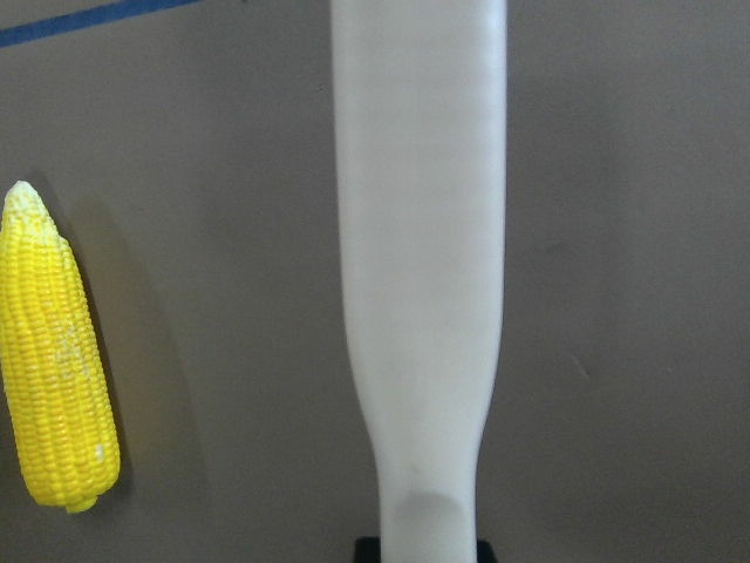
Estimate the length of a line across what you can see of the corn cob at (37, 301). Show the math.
True span ≈ 19.1 cm
Opposite edges: (14, 185), (80, 510)
Span in pixels = √((80 − 14)² + (510 − 185)²) = 332 px
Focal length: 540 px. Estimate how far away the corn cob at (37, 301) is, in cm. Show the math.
Depth = focal length × true span ÷ span in pixels = 540 × 19.1 ÷ 332 = 31.1 cm
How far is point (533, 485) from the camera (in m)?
0.313
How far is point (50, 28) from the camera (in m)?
0.318
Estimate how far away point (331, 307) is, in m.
0.317
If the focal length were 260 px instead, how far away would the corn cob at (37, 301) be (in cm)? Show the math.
Depth = focal length × true span ÷ span in pixels = 260 × 19.1 ÷ 332 = 15.0 cm
